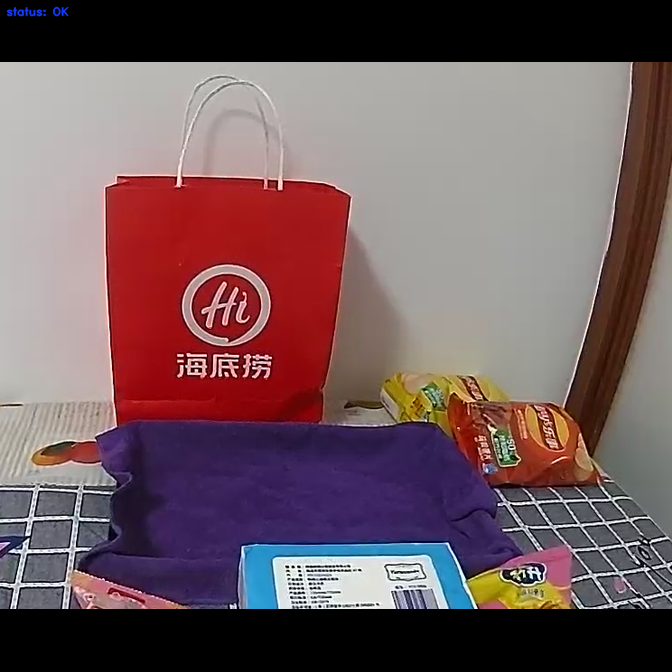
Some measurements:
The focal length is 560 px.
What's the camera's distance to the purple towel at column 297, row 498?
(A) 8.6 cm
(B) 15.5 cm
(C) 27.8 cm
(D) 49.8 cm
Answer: (D) 49.8 cm
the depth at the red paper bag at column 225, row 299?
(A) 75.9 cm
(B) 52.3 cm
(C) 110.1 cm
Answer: (B) 52.3 cm
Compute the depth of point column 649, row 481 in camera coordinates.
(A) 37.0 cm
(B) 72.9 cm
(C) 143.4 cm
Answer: (B) 72.9 cm
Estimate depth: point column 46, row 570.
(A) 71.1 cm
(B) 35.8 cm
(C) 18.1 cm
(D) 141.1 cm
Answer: (B) 35.8 cm
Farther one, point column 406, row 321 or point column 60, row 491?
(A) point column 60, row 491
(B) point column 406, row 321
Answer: (B) point column 406, row 321
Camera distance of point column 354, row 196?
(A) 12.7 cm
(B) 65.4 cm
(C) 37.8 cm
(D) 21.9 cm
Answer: (B) 65.4 cm
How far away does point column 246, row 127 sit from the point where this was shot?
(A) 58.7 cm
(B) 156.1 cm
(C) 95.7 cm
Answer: (A) 58.7 cm
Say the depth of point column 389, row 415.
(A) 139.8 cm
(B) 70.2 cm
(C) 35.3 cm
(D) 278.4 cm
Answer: (B) 70.2 cm
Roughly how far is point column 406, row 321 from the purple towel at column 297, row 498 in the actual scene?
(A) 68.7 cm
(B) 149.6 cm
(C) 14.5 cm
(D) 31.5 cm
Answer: (D) 31.5 cm
